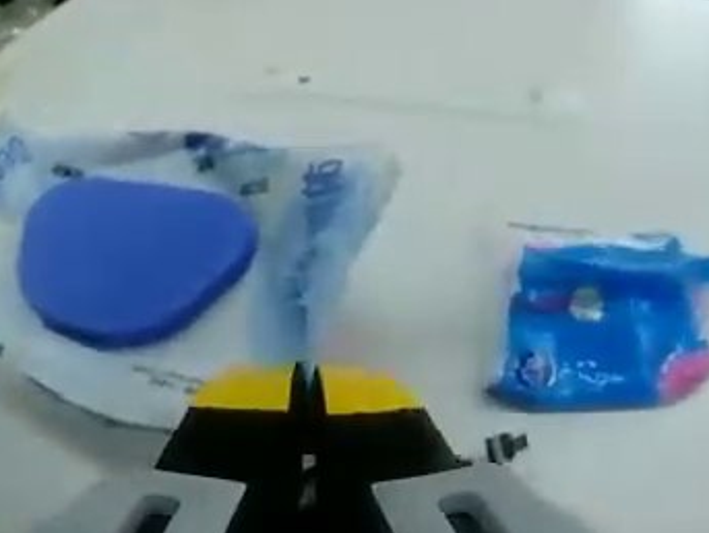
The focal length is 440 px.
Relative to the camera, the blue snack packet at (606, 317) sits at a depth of 18.6 centimeters.
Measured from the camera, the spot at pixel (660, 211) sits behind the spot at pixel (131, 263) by 10.2 centimeters.
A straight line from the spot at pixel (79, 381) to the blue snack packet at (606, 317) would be 22.4 centimeters long.
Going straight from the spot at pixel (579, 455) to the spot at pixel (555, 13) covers 51.1 centimeters.
